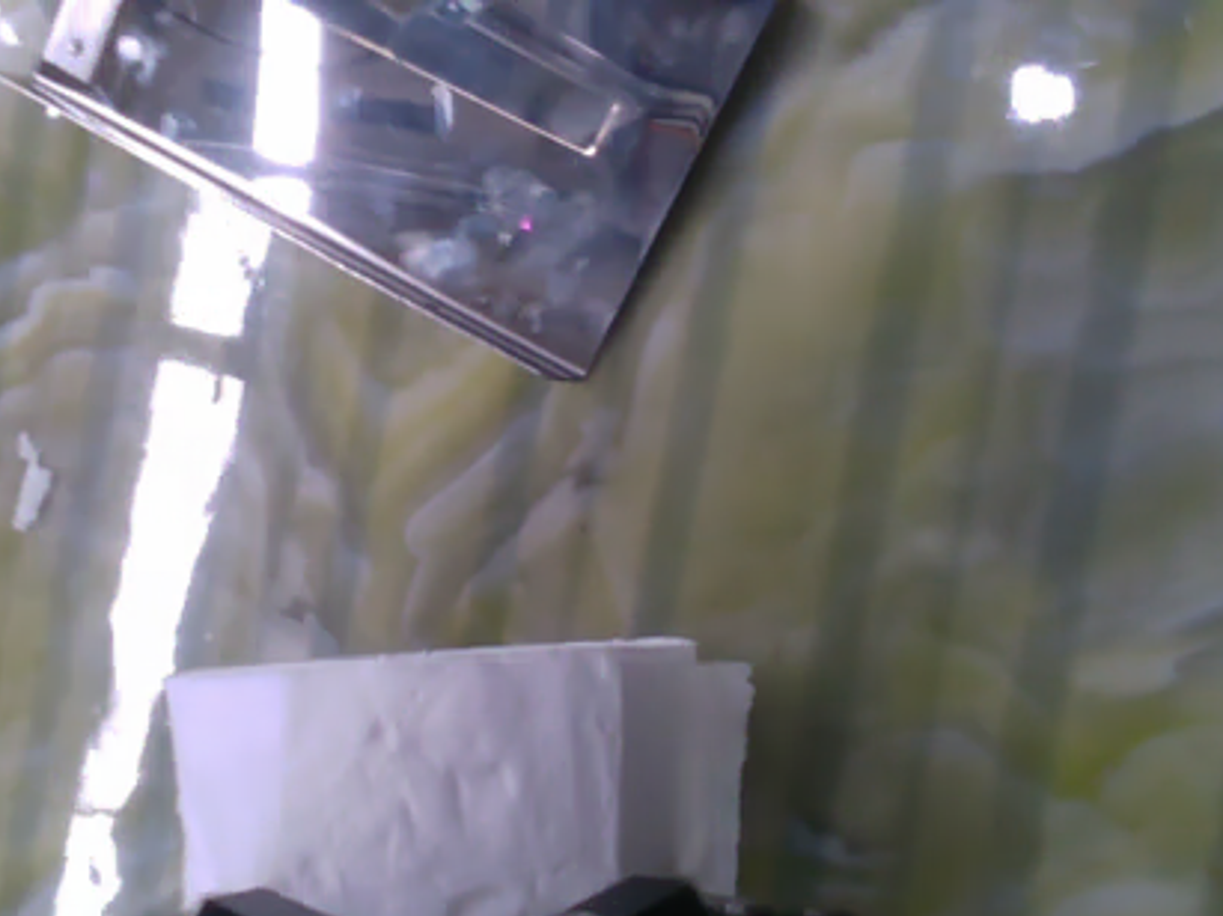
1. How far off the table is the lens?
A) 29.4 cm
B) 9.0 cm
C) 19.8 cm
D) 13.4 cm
A
